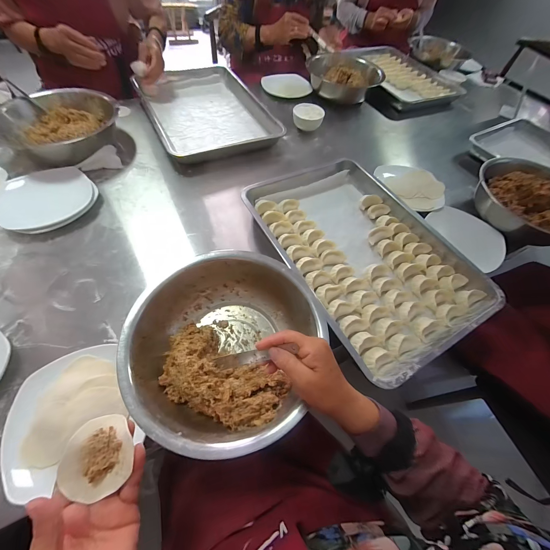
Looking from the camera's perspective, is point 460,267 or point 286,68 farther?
point 286,68

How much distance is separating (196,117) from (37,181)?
0.479m

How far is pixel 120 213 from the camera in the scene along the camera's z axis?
0.552 metres

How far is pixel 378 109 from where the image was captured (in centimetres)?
95.5

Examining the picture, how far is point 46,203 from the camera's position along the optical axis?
0.517 m

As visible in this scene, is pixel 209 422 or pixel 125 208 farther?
pixel 125 208

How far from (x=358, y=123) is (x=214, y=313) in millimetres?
939

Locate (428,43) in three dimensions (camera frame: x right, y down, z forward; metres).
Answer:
(0.737, -1.112, 1.169)

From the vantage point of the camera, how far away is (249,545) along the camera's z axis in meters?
0.296

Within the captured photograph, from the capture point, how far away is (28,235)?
1.635 feet

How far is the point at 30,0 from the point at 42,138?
17.63 inches

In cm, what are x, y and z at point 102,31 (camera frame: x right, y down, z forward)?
(-56.9, -80.2, 80.2)

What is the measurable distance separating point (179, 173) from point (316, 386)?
630 mm

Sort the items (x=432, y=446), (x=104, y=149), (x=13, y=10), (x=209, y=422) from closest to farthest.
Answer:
(x=432, y=446) < (x=209, y=422) < (x=104, y=149) < (x=13, y=10)

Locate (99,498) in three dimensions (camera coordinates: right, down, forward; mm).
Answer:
(-169, 215, 235)

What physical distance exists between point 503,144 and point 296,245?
101.0cm

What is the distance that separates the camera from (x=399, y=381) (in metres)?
0.364

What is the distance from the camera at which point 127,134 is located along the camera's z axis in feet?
2.523

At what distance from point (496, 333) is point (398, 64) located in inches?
47.49

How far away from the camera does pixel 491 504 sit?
252 mm

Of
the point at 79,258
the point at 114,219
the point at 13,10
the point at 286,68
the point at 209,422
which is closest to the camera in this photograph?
the point at 209,422

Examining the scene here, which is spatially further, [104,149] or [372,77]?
[372,77]

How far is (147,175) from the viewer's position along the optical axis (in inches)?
24.61
